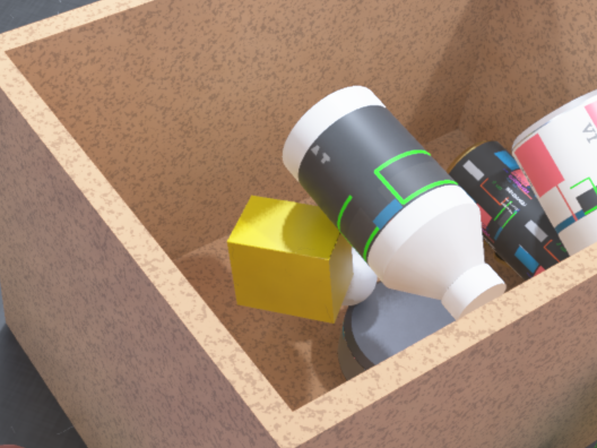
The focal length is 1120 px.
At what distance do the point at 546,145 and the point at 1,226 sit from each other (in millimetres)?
308

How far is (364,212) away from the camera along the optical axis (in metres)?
0.565

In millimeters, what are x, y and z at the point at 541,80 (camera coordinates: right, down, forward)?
(162, -96, 759)

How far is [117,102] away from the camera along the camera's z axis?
600 mm

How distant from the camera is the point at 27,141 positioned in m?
0.509

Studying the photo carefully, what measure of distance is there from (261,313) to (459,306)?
0.193 meters

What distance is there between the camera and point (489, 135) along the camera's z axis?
0.825 m

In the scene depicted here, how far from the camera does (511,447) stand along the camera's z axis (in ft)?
1.899

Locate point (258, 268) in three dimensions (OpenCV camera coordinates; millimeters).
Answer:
(-22, 25, 621)

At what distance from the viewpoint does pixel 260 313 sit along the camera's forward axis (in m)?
0.714

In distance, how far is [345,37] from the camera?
68.8 centimetres

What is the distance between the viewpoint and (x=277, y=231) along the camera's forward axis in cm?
61.7

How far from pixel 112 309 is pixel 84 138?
0.448ft

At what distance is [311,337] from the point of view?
27.80 inches

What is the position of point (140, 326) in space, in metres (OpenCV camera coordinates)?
(-0.068, 0.044, 0.478)
